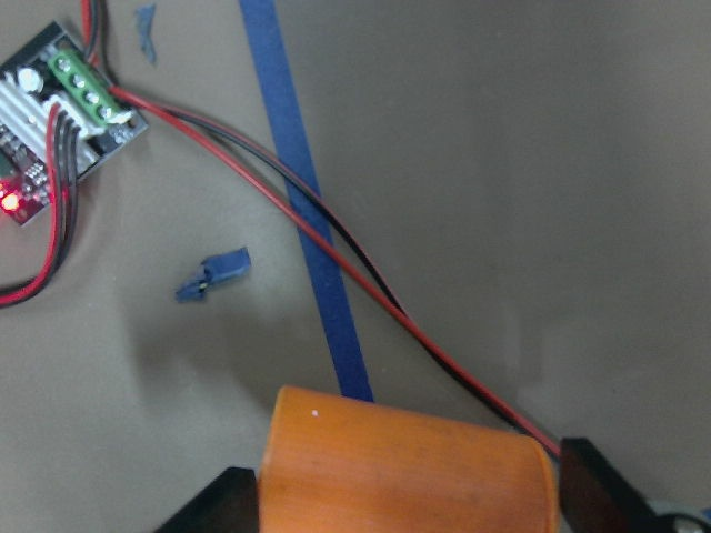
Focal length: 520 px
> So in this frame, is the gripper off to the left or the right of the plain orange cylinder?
right
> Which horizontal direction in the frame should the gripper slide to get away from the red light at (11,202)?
right
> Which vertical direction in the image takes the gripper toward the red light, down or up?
up
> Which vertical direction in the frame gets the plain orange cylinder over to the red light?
up
